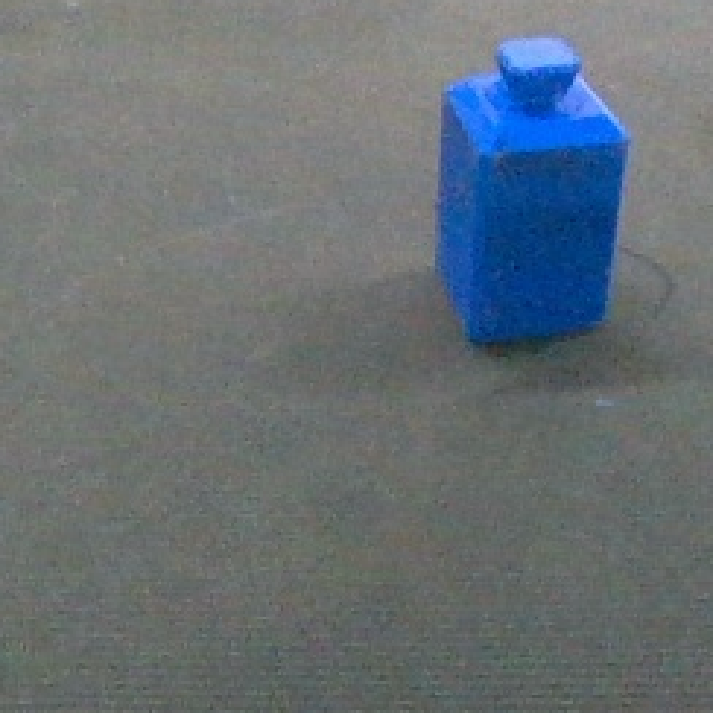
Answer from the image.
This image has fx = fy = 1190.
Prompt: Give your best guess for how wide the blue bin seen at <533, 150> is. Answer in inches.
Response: Approximately 2.3 in

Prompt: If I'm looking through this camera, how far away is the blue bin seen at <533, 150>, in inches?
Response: Approximately 13.4 in

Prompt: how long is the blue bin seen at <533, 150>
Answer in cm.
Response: Approximately 9.4 cm

